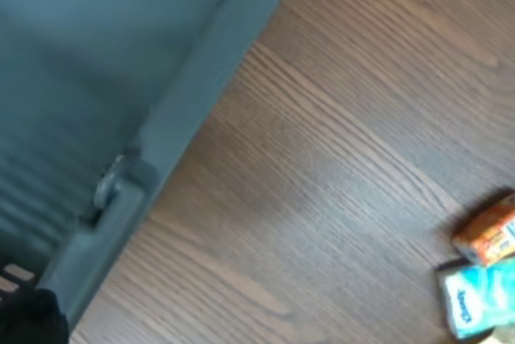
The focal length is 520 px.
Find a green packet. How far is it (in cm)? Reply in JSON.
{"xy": [490, 295], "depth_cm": 42.5}
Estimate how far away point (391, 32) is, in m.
0.457
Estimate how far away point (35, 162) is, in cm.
40.1
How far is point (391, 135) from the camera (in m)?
0.453
